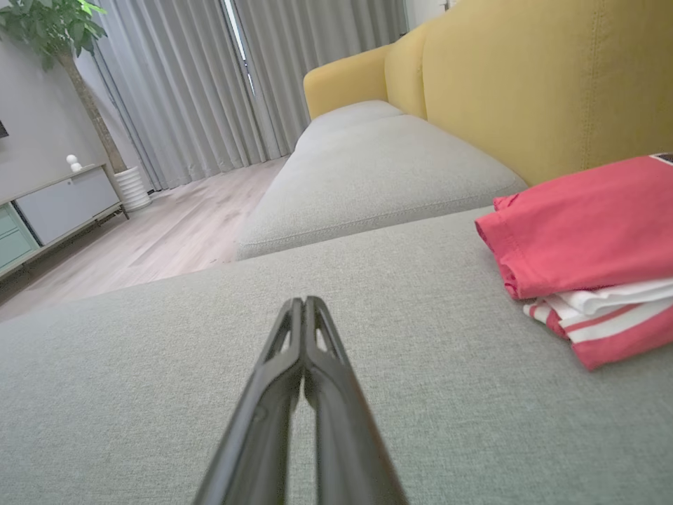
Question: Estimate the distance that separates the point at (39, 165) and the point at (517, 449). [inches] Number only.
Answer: 132.7

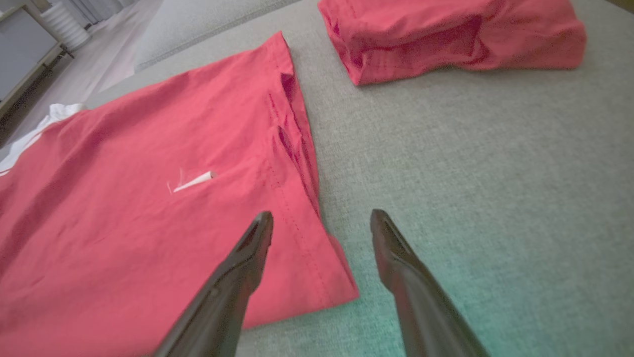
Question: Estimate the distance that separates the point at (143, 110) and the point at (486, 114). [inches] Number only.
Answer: 10.5

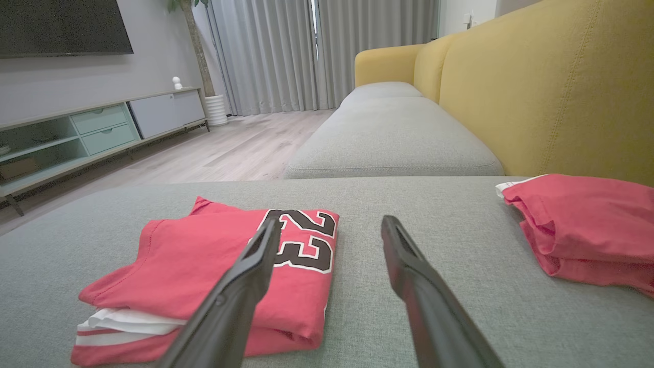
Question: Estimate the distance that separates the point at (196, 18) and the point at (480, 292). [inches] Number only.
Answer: 166.4

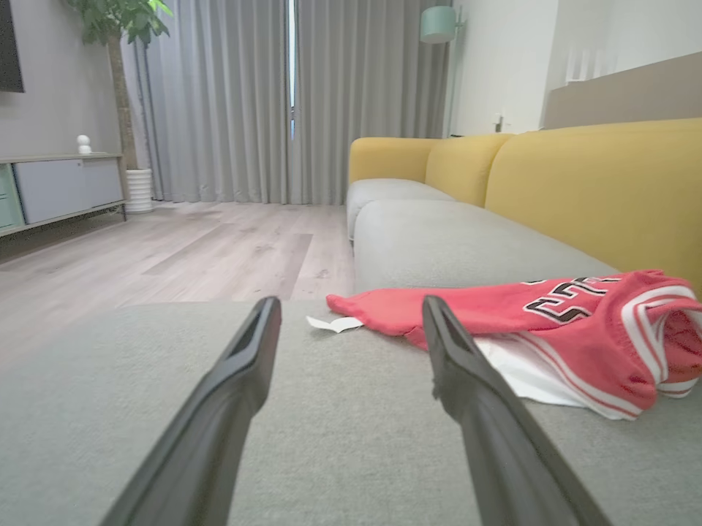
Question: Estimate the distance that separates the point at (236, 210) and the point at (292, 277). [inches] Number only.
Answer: 73.8

